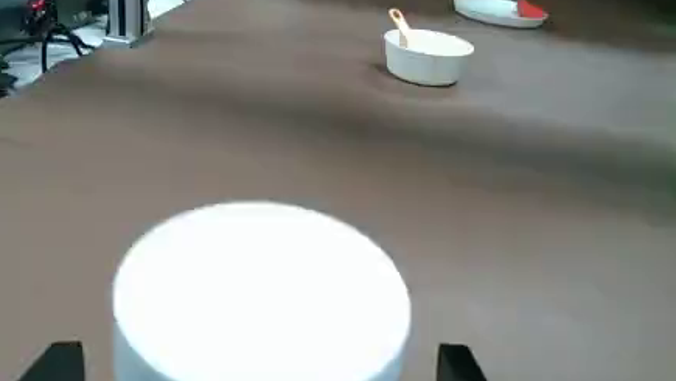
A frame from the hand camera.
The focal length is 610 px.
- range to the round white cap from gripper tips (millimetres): 48
